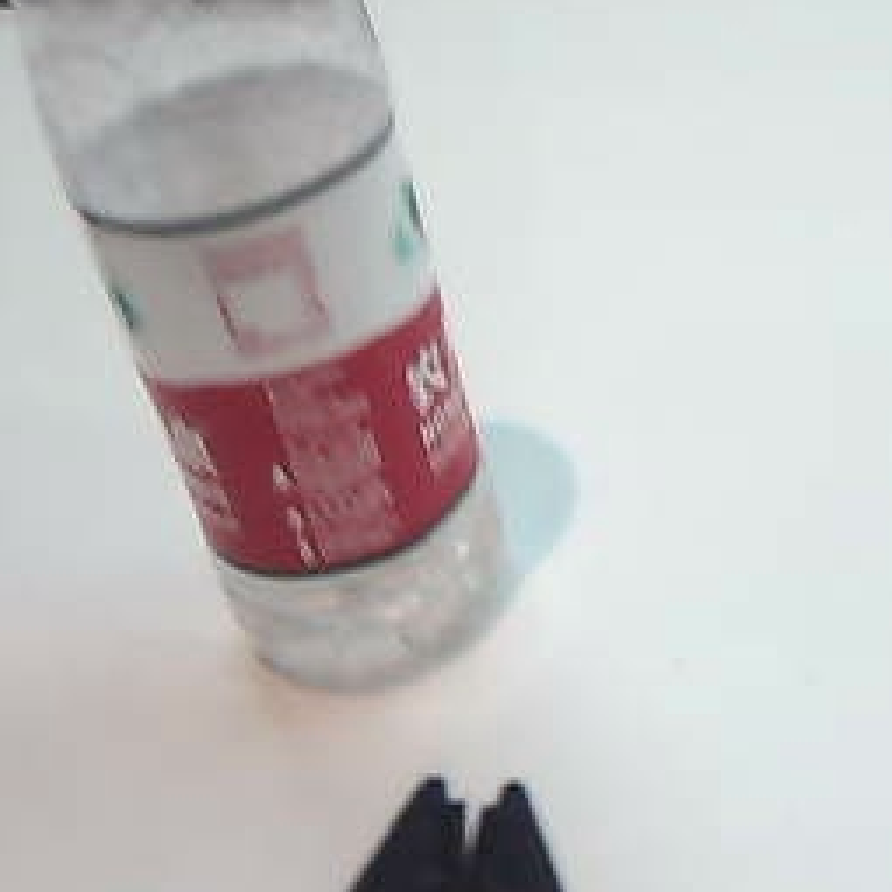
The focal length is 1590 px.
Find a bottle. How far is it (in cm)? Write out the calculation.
Pixel: (194, 19)
Edge pixels: (72, 198), (387, 93)
Apparent size = sqrt((387 - 72)**2 + (198 - 93)**2) = 332 px
Physical size ~ 6.1 cm
Depth = focal length * physical size / apparent size = 1590 * 6.1 / 332 = 29.2 cm
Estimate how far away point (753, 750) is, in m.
0.33
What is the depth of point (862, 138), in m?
0.53
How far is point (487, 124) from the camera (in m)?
0.58
